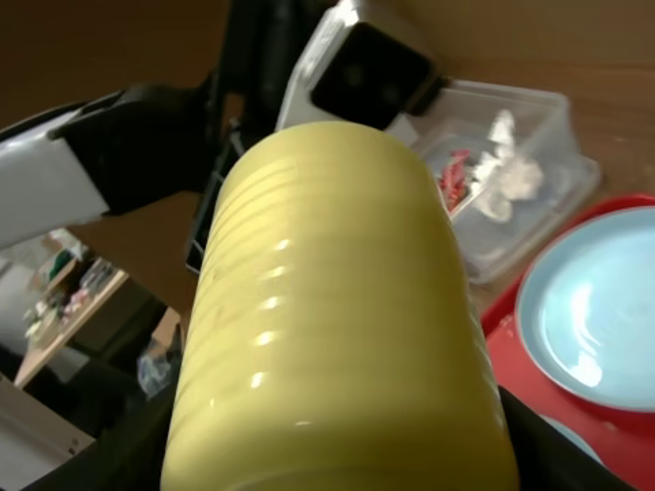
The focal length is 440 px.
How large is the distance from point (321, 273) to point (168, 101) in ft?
0.657

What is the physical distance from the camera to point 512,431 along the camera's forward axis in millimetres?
73

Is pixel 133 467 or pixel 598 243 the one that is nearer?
pixel 133 467

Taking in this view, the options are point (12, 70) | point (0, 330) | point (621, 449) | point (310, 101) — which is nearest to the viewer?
point (310, 101)

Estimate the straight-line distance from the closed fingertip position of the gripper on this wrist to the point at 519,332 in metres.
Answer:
0.348

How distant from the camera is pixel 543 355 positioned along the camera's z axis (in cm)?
37.9

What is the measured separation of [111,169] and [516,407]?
0.781ft

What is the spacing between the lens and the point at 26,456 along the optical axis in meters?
0.351

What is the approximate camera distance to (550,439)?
2.65 inches

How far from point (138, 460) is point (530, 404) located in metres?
0.377

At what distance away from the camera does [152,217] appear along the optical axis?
80.7 cm

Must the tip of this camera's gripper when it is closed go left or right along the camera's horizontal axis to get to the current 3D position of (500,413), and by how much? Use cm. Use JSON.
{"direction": "right", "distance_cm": 2.9}

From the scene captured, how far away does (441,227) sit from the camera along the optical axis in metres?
0.098

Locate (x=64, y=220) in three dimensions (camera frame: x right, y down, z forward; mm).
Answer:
(-153, -15, 258)

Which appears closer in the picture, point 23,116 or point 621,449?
point 621,449

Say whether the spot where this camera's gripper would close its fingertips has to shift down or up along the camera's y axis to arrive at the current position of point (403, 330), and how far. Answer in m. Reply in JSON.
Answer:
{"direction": "up", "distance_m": 0.020}

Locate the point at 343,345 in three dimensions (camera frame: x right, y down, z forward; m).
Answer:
(0.003, 0.016, 0.070)

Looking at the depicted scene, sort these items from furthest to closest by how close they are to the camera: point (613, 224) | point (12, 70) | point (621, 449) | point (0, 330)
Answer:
point (0, 330), point (12, 70), point (613, 224), point (621, 449)

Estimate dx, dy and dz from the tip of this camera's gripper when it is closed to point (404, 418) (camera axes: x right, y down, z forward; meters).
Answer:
(0.010, -0.009, -0.029)

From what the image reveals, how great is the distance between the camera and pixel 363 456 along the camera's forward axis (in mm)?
63

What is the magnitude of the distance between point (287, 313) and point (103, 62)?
0.757m

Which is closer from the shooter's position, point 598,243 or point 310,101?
point 310,101

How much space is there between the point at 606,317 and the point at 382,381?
38.0 cm

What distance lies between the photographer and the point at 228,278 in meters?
0.086

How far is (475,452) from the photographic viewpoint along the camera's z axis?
0.068m

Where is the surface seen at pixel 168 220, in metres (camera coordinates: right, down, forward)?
(-0.294, -0.047, 0.825)
